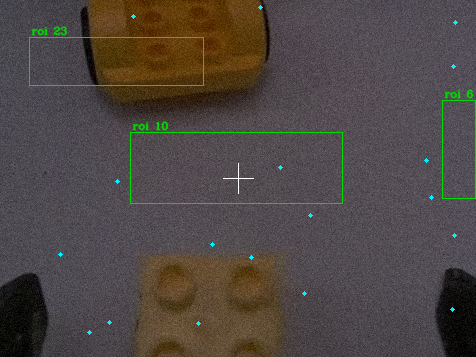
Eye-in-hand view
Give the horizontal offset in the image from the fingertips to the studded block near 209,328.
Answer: Roughly 0.7 cm to the left for the studded block near 209,328.
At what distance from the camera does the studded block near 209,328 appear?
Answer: Around 9.7 cm.
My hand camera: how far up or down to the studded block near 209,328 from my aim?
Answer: Should be 0.8 cm down.
